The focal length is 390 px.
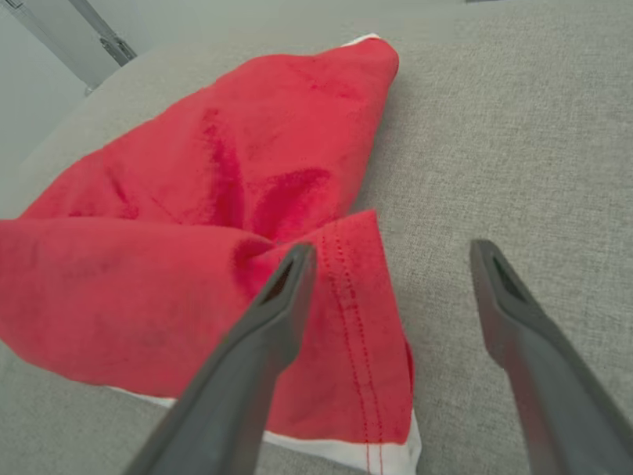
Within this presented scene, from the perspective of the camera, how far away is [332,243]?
12.4 centimetres

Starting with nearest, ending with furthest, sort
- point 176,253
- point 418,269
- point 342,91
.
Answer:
point 176,253, point 418,269, point 342,91

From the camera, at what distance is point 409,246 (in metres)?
0.180

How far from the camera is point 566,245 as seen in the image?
0.147m

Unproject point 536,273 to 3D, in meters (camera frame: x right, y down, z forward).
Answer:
(0.089, 0.015, 0.147)

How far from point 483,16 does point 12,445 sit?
0.421 metres

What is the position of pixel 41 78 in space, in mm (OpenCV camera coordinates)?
(-570, -333, 866)

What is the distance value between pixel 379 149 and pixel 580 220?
11.6cm

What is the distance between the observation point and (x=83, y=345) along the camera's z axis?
0.177 meters

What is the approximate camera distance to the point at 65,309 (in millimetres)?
178

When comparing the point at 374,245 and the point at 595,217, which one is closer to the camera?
the point at 374,245

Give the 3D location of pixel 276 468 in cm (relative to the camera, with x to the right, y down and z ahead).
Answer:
(-1.6, 9.2, 16.1)

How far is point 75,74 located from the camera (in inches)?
36.04

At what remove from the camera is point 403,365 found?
12.6 centimetres

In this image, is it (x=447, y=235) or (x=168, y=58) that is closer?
(x=447, y=235)

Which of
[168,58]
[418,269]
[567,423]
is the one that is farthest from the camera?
[168,58]

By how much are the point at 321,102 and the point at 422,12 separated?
18.9 centimetres

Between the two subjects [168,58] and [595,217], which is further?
[168,58]

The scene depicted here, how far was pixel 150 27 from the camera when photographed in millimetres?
1028

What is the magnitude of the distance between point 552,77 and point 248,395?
0.229m

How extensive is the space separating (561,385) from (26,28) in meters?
1.080

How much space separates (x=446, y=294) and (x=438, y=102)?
0.128 meters

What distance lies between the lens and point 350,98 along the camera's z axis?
200mm
